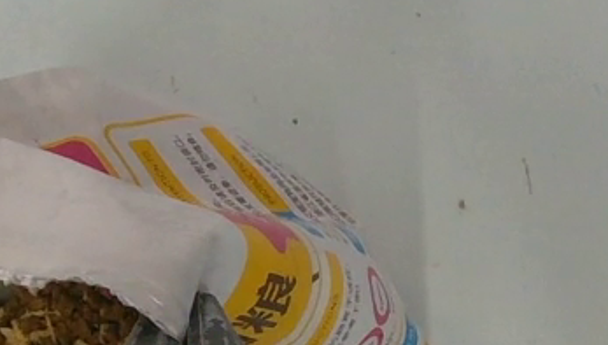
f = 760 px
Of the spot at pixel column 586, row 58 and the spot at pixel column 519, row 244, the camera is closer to the spot at pixel column 519, row 244.
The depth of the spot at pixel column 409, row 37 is 0.551 metres.
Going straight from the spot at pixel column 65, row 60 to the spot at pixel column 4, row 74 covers 0.047 metres.
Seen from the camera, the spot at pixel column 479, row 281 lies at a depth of 0.456 metres.
